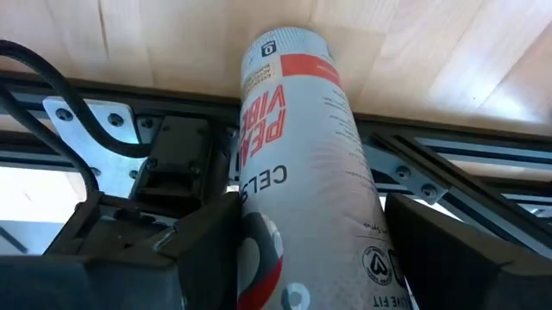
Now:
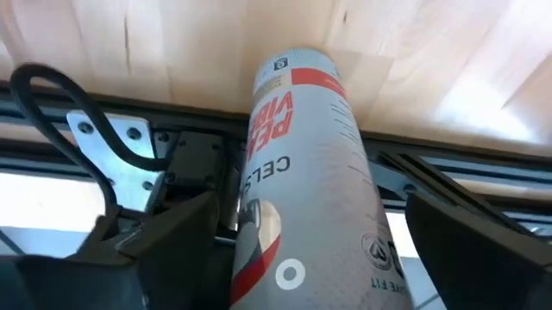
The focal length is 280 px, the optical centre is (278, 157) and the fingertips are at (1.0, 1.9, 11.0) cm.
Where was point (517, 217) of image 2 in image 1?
[515, 198]
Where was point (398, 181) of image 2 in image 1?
[392, 163]
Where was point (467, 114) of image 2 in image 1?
[461, 93]
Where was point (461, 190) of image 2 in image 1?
[457, 172]
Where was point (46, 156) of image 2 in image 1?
[25, 146]
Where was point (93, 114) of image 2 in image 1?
[72, 100]
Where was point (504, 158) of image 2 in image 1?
[499, 137]
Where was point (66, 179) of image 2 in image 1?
[49, 170]
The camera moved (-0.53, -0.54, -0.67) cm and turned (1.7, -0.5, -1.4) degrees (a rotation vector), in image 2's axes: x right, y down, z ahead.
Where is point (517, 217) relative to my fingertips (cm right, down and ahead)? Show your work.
In image 1: (515, 198)
Lens distortion: small
Corrected for the turn = (515, 198) rotated by (-1.7, 0.5, 1.4) degrees = (519, 213)
Shift in y = 213 - 217 = -4 px, too small to triangulate
Estimated depth ≈ 25.8 cm
Right of the camera ≈ 22.3 cm
Down from the camera ≈ 5.6 cm
Offset = (right, down, depth) - fingertips = (22.3, 5.6, 25.8) - (1.0, 1.9, 11.0) = (21.3, 3.7, 14.8) cm
Between the fingers? no
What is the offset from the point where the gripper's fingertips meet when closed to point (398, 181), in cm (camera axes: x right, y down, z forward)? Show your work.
In image 1: (392, 163)
Lens distortion: small
Corrected for the turn = (392, 163) rotated by (-1.7, 0.5, 1.4) degrees = (395, 174)
Shift in y = 174 - 181 = -7 px, too small to triangulate
Estimated depth ≈ 19.2 cm
Right of the camera = (x - centre x) · depth / focal length = (398 - 278) · 19.2 / 280 = 8.2 cm
Down from the camera = (y - centre y) · depth / focal length = (181 - 157) · 19.2 / 280 = 1.6 cm
Offset = (right, down, depth) - fingertips = (8.2, 1.6, 19.2) - (1.0, 1.9, 11.0) = (7.2, -0.3, 8.2) cm
Between the fingers? no
